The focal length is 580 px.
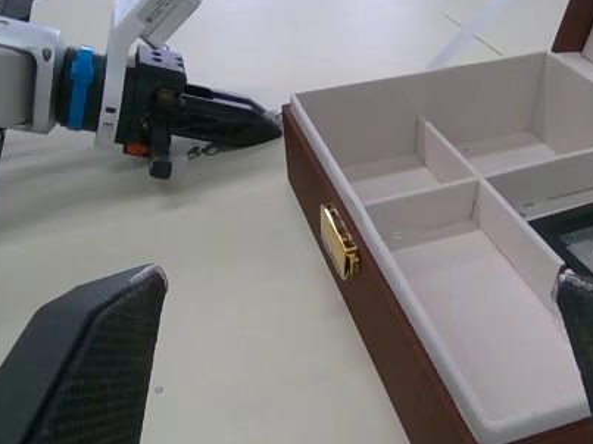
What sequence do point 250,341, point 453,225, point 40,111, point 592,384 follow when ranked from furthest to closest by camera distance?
point 40,111 → point 453,225 → point 250,341 → point 592,384

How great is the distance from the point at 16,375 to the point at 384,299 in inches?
6.15

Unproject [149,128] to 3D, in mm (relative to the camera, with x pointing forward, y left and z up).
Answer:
(350, 89, 56)

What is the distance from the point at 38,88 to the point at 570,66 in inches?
11.97

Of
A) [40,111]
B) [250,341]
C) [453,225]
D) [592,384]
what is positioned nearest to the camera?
[592,384]

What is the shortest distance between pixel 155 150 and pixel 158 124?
18mm

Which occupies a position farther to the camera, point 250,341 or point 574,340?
point 250,341

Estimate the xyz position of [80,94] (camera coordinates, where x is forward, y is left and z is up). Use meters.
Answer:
(0.339, 0.126, 0.074)

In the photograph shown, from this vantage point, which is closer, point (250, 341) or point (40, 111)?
point (250, 341)

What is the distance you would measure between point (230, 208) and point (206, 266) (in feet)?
0.165

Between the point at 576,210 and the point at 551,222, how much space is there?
0.015 m

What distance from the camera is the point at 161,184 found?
0.360 meters

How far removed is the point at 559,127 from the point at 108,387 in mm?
329

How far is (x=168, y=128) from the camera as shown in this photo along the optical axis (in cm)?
35.2

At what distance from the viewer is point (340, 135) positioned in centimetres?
33.1

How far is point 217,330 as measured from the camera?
10.33 inches

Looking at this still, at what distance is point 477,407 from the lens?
0.515 feet

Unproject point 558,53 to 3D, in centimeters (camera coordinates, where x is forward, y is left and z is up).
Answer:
(34.1, -15.8, 10.2)

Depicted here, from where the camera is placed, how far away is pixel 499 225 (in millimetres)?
277

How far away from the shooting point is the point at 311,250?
0.301 meters

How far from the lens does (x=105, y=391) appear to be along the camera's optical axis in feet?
0.238

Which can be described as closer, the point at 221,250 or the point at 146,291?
the point at 146,291

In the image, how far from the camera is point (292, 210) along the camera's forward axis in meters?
0.329
